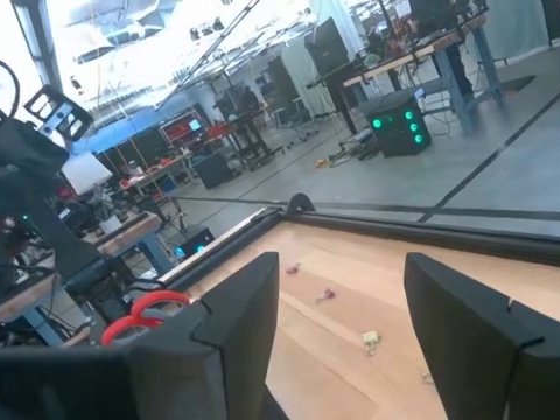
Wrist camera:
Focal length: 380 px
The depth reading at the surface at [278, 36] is 4.80 m.
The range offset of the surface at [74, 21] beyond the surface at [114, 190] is 1.06 m.
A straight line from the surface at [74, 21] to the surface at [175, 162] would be 1.81 m long.
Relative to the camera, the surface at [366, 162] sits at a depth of 4.02 m.
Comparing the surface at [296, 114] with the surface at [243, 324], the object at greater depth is the surface at [296, 114].
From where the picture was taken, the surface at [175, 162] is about 4.95 m away.
